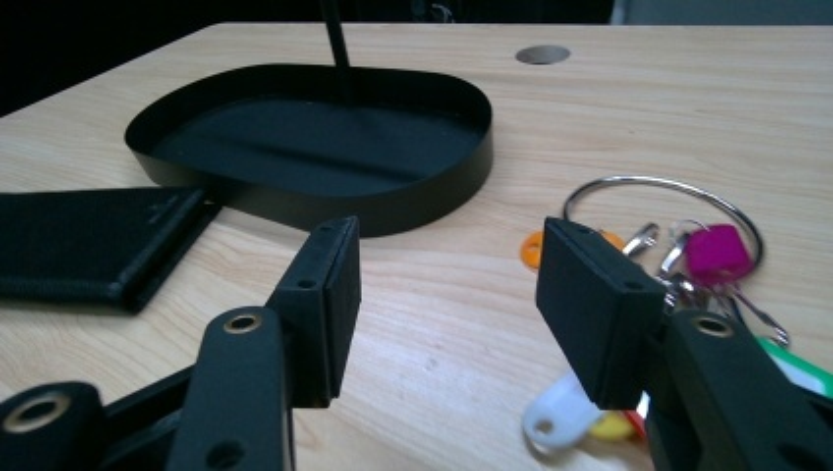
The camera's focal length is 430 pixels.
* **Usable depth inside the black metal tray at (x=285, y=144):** 28 mm
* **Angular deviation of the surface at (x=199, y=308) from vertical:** 90°
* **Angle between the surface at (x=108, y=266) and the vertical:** 89°
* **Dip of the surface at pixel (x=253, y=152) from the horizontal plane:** 3°
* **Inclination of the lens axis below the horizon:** 41°
